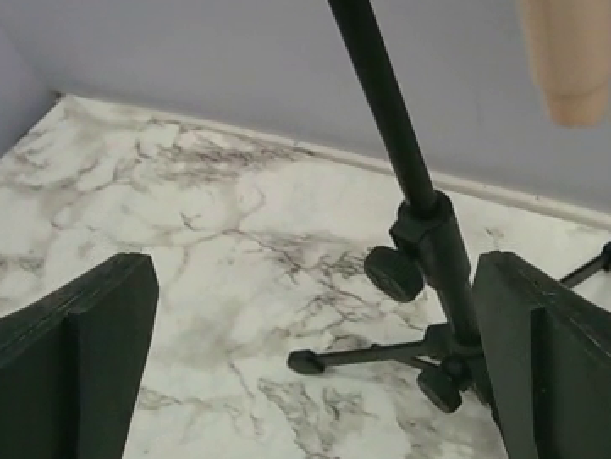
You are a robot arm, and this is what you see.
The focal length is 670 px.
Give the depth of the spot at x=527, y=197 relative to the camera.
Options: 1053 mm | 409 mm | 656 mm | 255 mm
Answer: 409 mm
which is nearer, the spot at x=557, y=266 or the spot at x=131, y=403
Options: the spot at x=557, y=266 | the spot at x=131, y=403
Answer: the spot at x=131, y=403
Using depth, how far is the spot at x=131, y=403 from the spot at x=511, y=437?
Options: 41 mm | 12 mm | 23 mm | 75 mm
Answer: 75 mm
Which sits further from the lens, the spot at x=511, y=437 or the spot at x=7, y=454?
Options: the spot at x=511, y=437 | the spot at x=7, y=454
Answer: the spot at x=511, y=437
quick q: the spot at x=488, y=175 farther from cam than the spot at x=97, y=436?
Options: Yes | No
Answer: Yes
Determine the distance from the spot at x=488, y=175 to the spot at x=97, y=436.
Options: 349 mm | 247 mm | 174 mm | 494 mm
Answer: 349 mm
